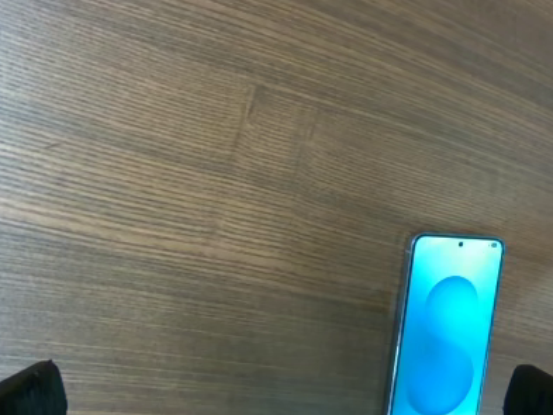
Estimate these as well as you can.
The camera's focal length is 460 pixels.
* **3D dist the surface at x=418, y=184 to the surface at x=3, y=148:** 220 mm.
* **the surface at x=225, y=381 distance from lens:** 252 mm.
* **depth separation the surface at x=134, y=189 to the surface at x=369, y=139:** 36 mm.
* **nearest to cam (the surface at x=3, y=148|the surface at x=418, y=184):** The surface at x=3, y=148.
